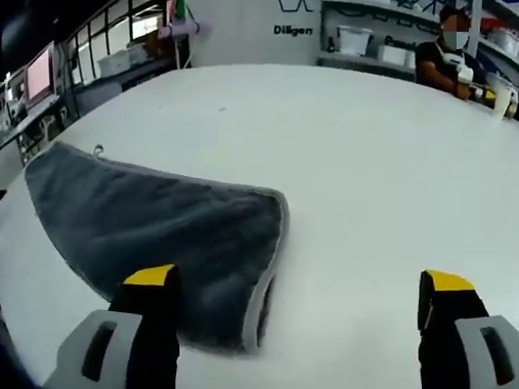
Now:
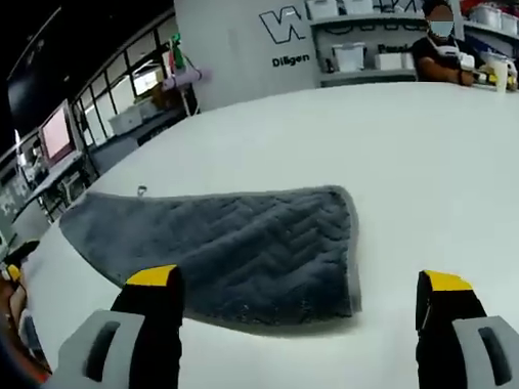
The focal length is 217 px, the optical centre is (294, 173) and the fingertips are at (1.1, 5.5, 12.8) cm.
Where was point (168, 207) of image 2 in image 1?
[113, 176]
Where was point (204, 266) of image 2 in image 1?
[124, 255]
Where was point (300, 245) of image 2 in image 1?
[218, 256]
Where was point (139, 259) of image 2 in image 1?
[77, 230]
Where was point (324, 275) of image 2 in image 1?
[228, 302]
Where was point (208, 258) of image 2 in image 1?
[130, 246]
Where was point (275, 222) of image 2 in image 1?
[201, 222]
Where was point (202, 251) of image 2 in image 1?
[127, 237]
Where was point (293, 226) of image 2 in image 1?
[217, 232]
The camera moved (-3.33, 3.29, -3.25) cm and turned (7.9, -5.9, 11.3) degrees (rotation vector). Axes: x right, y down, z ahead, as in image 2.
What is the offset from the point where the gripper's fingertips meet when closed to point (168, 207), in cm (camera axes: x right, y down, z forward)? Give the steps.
In image 1: (113, 176)
Lens distortion: too large to triangulate
Depth ≈ 27.8 cm
Right of the camera ≈ -18.7 cm
Down from the camera ≈ 5.0 cm
From the fingertips = (right, down, depth) − fingertips = (-18.7, 5.0, 27.8) − (1.1, 5.5, 12.8) = (-19.8, -0.5, 15.0) cm
Between the fingers? no
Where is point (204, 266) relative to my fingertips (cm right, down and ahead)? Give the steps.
In image 1: (124, 255)
Lens distortion: too large to triangulate
Depth ≈ 16.0 cm
Right of the camera ≈ -7.7 cm
Down from the camera ≈ 7.9 cm
From the fingertips = (right, down, depth) − fingertips = (-7.7, 7.9, 16.0) − (1.1, 5.5, 12.8) = (-8.8, 2.4, 3.2) cm
Between the fingers? no
